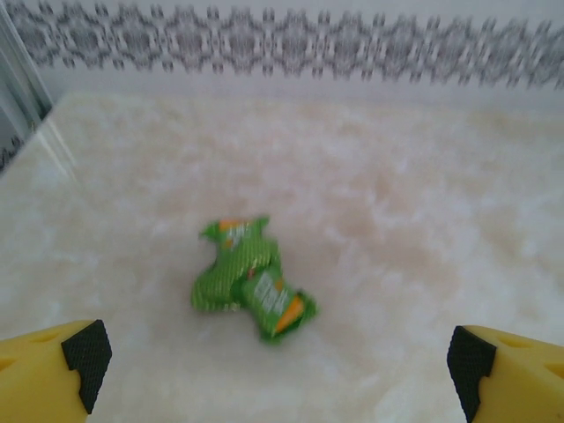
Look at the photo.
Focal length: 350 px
| lens-to-surface at (97, 366) distance (cm) | 9.1 |
| deeper of the surface at (82, 110) and the surface at (137, 231) | surface at (82, 110) |
| depth reading for the surface at (320, 166) (cm) | 36.8 |
| closer to viewer the surface at (291, 137) vs the surface at (360, 306) | surface at (360, 306) |
| depth of the surface at (62, 250) (cm) | 29.2 |
